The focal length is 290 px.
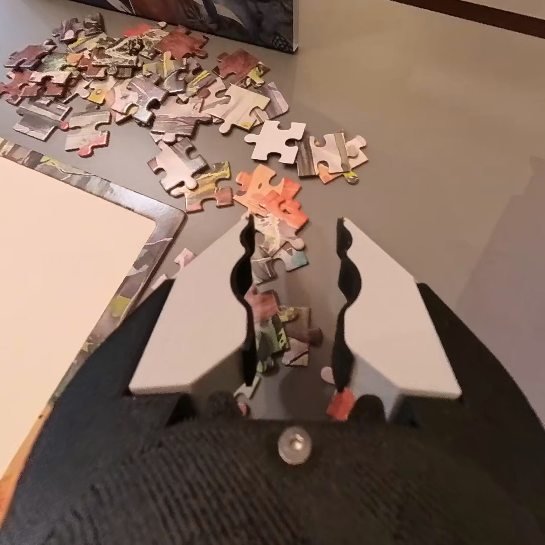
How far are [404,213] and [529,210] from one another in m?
0.074

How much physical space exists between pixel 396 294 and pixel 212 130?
0.602ft

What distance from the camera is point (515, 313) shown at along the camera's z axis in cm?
14.9

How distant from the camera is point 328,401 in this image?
0.505ft

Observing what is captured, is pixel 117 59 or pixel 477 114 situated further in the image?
pixel 117 59

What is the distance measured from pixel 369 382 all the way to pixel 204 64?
0.852ft

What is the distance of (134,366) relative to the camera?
7.2 centimetres

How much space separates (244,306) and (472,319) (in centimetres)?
13.8

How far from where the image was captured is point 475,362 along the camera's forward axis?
2.61 inches

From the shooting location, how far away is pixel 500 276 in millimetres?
154

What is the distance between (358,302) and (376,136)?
15.3 centimetres

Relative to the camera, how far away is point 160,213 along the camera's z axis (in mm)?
194

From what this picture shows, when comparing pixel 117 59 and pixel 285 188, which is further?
pixel 117 59

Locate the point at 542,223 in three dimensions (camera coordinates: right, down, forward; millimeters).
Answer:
(161, -29, 156)

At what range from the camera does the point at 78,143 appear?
21.8cm

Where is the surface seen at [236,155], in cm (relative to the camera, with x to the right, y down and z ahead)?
(-2.5, -8.3, 19.9)

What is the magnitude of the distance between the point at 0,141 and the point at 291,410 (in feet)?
0.926

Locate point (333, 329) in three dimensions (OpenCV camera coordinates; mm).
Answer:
(35, 31, 162)

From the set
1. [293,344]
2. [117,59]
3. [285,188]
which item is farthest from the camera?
[117,59]

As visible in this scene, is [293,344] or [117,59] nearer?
[293,344]

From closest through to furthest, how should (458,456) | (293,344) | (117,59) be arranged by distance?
(458,456), (293,344), (117,59)

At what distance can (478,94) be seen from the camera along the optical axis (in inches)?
7.17

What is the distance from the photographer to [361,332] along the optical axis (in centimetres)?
7.5
